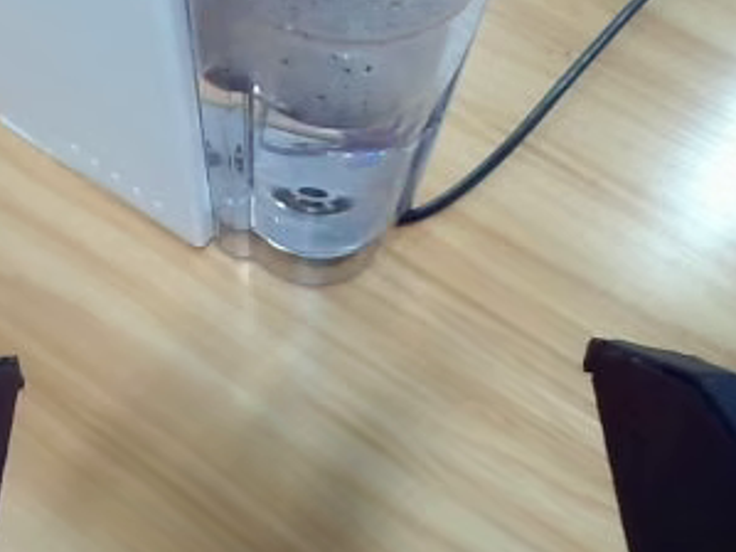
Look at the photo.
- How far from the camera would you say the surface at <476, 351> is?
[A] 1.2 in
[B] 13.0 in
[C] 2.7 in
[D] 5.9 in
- [B] 13.0 in
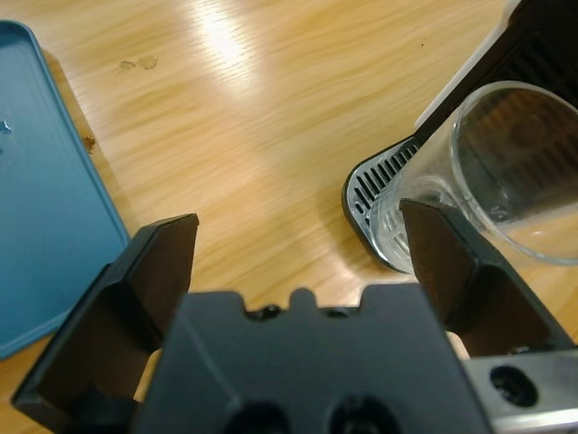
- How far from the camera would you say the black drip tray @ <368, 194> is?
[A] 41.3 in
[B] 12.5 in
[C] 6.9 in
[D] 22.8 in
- [C] 6.9 in
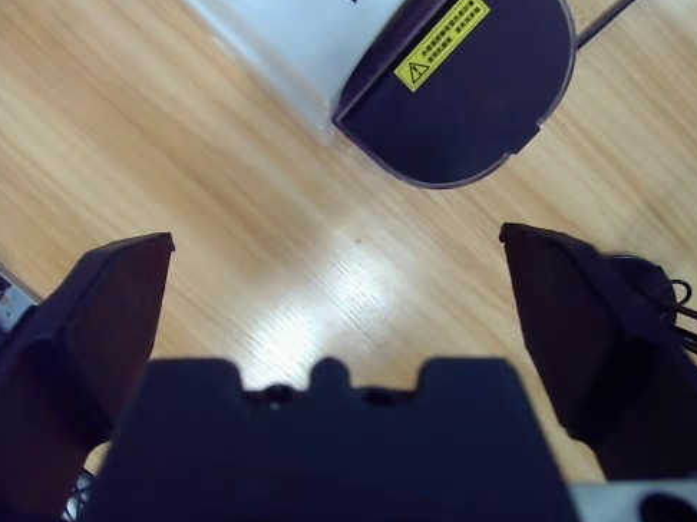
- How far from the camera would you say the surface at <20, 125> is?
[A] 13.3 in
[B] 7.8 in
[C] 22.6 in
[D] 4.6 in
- [A] 13.3 in
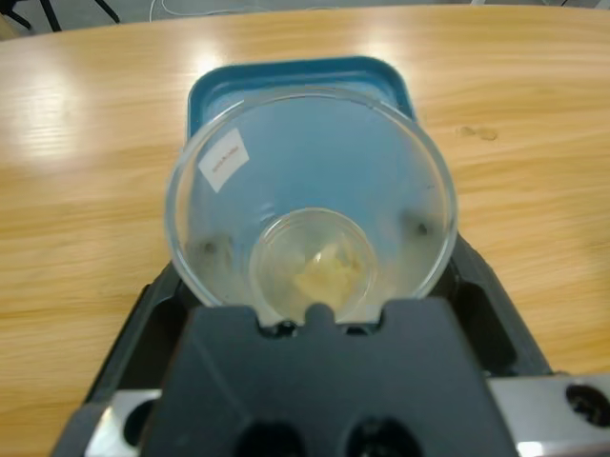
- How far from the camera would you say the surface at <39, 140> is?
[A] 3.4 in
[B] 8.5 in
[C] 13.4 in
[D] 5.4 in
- [B] 8.5 in
